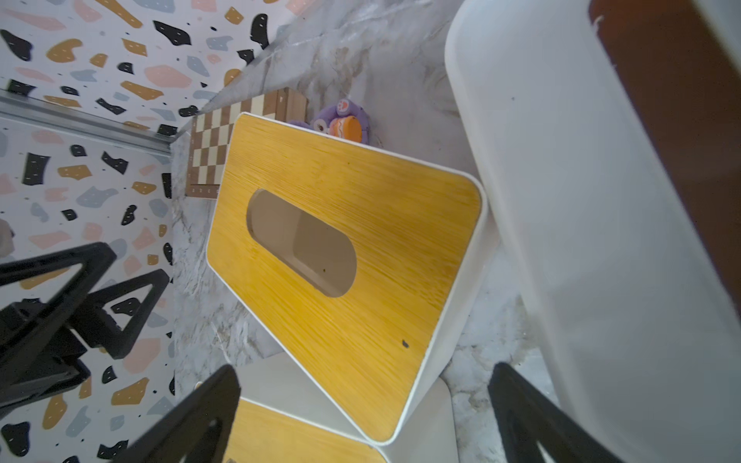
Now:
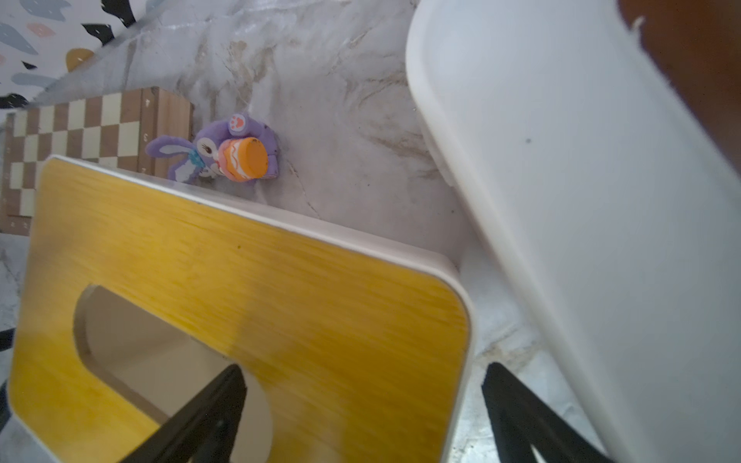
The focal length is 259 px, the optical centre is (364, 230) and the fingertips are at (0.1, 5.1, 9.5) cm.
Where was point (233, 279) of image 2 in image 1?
[343, 182]
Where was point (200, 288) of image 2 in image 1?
[323, 189]
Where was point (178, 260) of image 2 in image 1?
[311, 172]
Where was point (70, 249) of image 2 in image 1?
[248, 168]
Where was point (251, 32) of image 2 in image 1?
[352, 39]
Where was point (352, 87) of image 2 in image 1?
[430, 71]
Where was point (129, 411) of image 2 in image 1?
[275, 261]
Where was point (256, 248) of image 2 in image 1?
[358, 163]
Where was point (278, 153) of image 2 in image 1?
[368, 129]
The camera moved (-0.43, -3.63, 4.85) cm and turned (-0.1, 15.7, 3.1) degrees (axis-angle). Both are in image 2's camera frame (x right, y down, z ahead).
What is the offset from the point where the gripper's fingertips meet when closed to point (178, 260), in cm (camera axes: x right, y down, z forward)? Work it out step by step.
Same point in image 1: (311, 172)
Lens distortion: small, but non-square pixels can throw off triangulation
Estimated depth ≈ 9.5 cm
Right of the camera = (x - centre x) * depth / focal length = (178 - 364) * 9.5 / 259 = -6.8 cm
Down from the camera = (y - centre y) * depth / focal length = (260 - 230) * 9.5 / 259 = 1.1 cm
Offset = (right, down, depth) - fingertips = (-6.8, 1.1, 9.5) - (0.1, 5.1, 9.5) = (-6.9, -4.0, 0.0) cm
Between the fingers? no
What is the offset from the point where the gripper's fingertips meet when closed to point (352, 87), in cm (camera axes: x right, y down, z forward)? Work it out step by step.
Same point in image 1: (430, 71)
Lens distortion: small, but non-square pixels can throw off triangulation
Estimated depth ≈ 17.8 cm
Right of the camera ≈ -0.8 cm
Down from the camera ≈ -9.2 cm
Offset = (right, down, depth) - fingertips = (-0.8, -9.2, 17.8) - (0.1, 5.1, 9.5) = (-0.9, -14.3, 8.3) cm
Between the fingers? no
